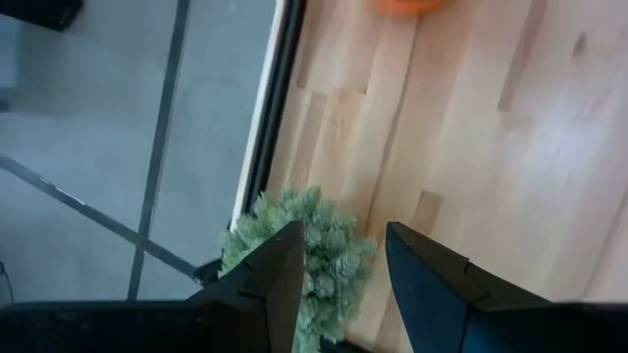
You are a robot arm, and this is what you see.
In this camera frame, the fingers aim at the small fuzzy plant seen at x=324, y=249 once they move down.
The side offset from the fingertips to the small fuzzy plant seen at x=324, y=249 works out to 4 mm left.
